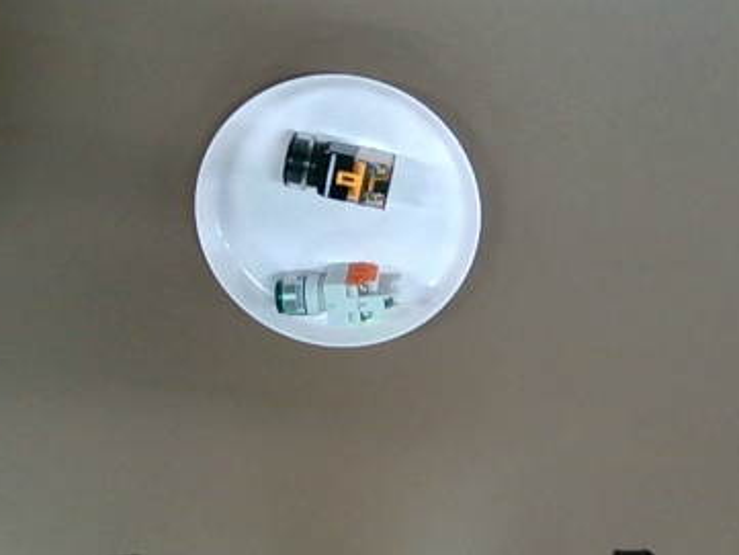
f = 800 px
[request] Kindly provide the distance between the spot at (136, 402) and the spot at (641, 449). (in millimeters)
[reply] Roughly 380 mm.
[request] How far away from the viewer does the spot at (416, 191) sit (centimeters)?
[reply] About 51.7 cm.
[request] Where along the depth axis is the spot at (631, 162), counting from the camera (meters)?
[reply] Around 0.505 m.
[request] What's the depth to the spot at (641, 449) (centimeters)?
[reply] Roughly 58.5 cm.
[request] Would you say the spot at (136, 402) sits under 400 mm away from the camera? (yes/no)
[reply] no
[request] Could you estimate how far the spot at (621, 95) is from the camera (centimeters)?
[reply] Roughly 49.0 cm from the viewpoint.
